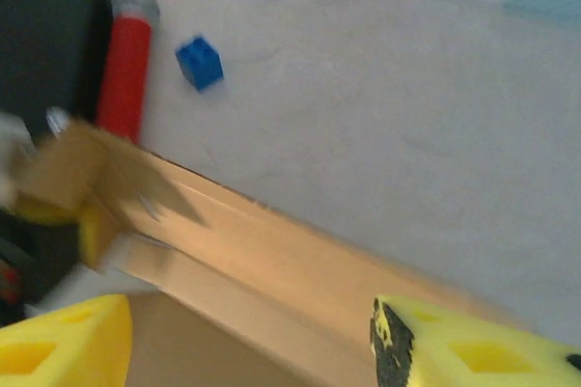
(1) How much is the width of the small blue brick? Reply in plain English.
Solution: Maybe 4.0 centimetres.
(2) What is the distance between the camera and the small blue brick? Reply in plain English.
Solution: Maybe 38.8 centimetres.
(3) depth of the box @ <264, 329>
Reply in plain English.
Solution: It's about 31.7 centimetres away.
